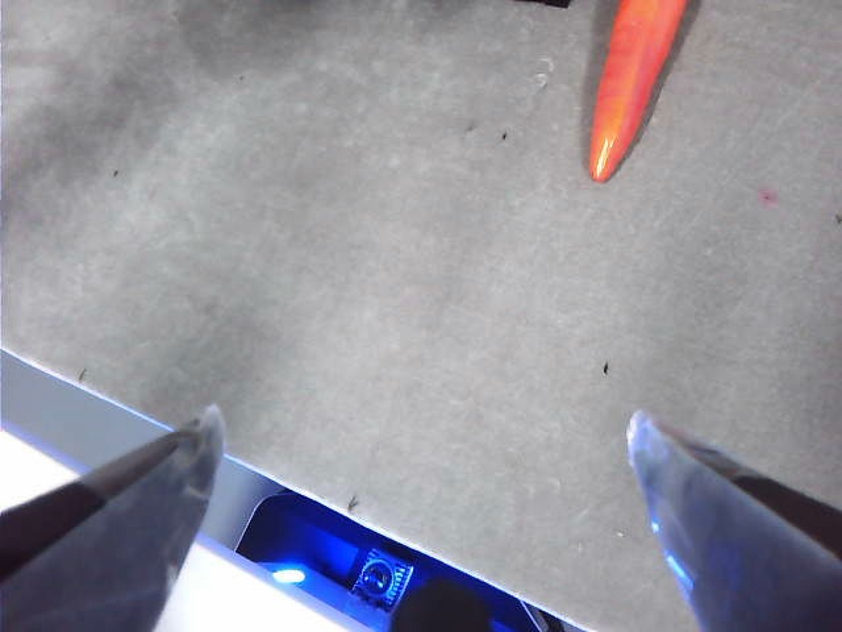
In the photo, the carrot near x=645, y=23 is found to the right of the gripper.
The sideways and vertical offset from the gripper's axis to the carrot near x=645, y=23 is 5 inches right and 4 inches up.
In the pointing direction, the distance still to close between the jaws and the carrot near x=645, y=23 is 11 inches.
